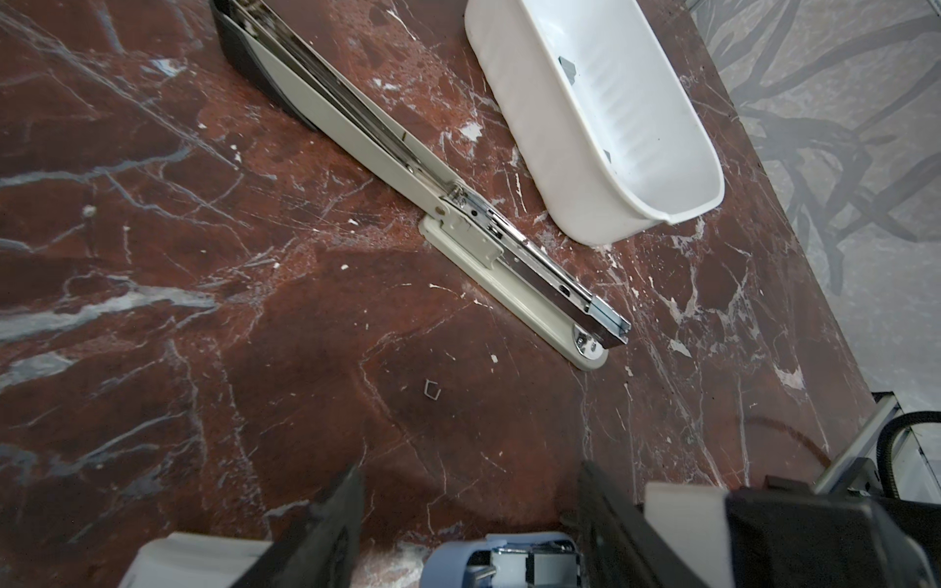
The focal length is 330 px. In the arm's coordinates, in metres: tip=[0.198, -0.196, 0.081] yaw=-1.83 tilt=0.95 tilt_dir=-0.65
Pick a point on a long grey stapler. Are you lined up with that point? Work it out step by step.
Long grey stapler: pixel (458, 204)
Spot straight below the gripper: (391, 464)
Error right in the image ~ 0.021 m
Error up in the image ~ 0.125 m
Image right, in the arm's axes = (cos(yaw), sin(yaw)) = (cos(-1.83), sin(-1.83)) = (-0.256, -0.967)
Image up, in the arm's axes = (-sin(yaw), cos(yaw)) = (0.967, -0.256)
Move = error right * image right + error up * image up = 0.021 * (-0.256, -0.967) + 0.125 * (0.967, -0.256) = (0.115, -0.052) m
New position = tip + move = (0.198, -0.196) + (0.115, -0.052) = (0.313, -0.248) m
Distance to move = sqrt(0.115**2 + (-0.052)**2) = 0.126 m
Lined up (within 0.02 m)? 0.126 >= 0.02, so no
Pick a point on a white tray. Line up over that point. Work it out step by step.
White tray: pixel (586, 128)
Spot straight below the gripper: (391, 464)
Error right in the image ~ 0.083 m
Error up in the image ~ 0.169 m
Image right, in the arm's axes = (cos(yaw), sin(yaw)) = (cos(-1.83), sin(-1.83)) = (-0.256, -0.967)
Image up, in the arm's axes = (-sin(yaw), cos(yaw)) = (0.967, -0.256)
Move = error right * image right + error up * image up = 0.083 * (-0.256, -0.967) + 0.169 * (0.967, -0.256) = (0.142, -0.124) m
New position = tip + move = (0.198, -0.196) + (0.142, -0.124) = (0.340, -0.320) m
Distance to move = sqrt(0.142**2 + (-0.124)**2) = 0.189 m
Lined up before the move (within 0.02 m)? 0.189 >= 0.02, so no
